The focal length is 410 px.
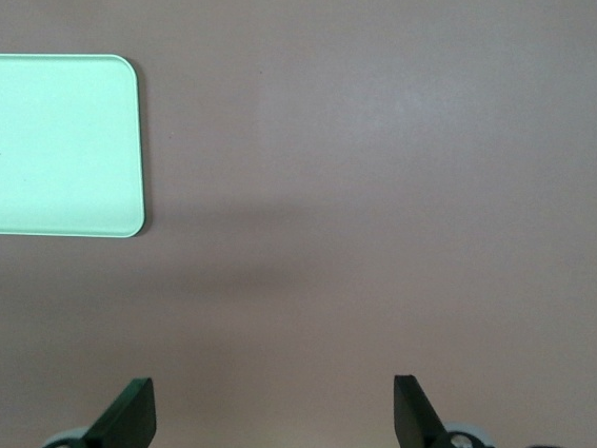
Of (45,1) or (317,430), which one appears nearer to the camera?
(45,1)

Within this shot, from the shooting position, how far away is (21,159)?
0.623m

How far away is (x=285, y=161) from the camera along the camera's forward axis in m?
0.600

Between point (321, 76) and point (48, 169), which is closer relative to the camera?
point (321, 76)

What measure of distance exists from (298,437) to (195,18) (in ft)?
2.217

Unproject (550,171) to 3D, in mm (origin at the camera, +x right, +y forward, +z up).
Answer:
(358, 574, 75)

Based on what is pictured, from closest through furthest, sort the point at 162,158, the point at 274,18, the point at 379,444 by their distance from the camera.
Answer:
the point at 274,18 < the point at 162,158 < the point at 379,444

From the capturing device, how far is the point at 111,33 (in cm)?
58.4

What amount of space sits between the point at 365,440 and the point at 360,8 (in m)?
0.667

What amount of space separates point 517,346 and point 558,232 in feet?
0.611

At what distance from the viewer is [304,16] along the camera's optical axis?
1.842ft

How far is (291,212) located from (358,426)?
37.7cm

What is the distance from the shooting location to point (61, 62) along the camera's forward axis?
1.946ft

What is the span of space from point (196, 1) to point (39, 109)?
0.928 ft

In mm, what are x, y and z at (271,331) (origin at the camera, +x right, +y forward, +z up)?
(-44, 650, -173)

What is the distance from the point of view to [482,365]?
0.635 metres

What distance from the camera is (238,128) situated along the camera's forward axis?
1.954 ft

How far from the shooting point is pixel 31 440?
0.726 m

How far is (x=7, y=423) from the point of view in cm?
72.2

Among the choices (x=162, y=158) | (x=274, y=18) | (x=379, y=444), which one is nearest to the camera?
(x=274, y=18)

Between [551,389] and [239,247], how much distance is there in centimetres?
54.3

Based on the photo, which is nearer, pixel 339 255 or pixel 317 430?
pixel 339 255

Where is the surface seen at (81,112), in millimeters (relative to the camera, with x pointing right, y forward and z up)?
(-321, 605, 165)
